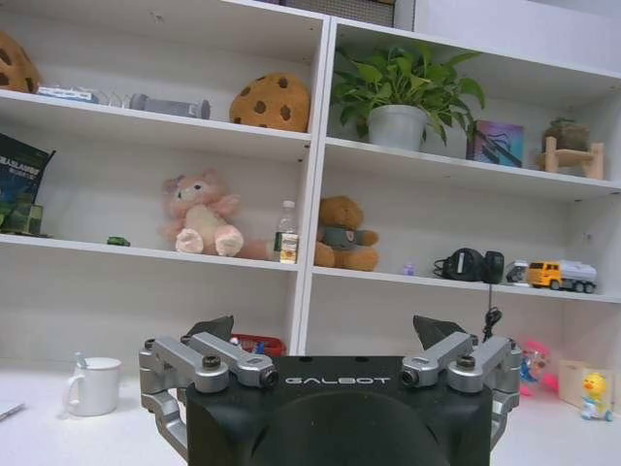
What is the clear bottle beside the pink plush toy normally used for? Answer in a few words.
Holding a drink.
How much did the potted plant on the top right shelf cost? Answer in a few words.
Can't tell from the photo.
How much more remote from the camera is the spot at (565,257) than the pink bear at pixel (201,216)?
11.6 inches
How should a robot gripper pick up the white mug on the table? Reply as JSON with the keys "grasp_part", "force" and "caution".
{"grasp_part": "handle or side wall", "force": "gentle but firm", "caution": "keep it upright and avoid knocking the item sticking out of it"}
